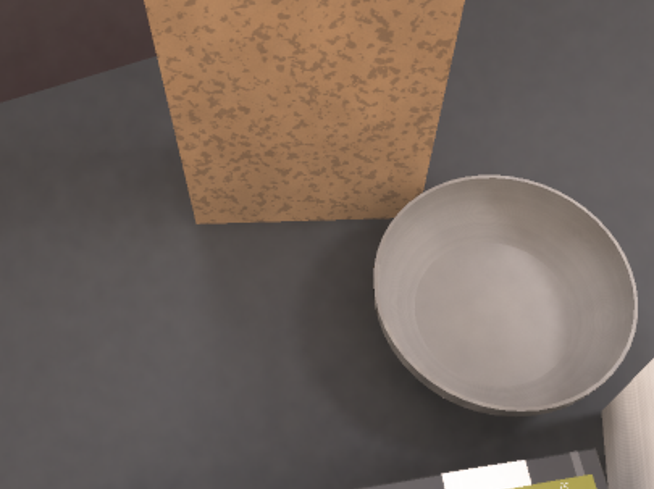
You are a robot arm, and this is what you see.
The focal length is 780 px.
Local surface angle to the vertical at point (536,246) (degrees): 61
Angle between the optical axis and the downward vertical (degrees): 32
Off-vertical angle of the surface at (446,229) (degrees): 55
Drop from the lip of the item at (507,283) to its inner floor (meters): 0.032
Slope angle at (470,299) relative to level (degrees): 0
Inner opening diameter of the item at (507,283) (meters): 0.136
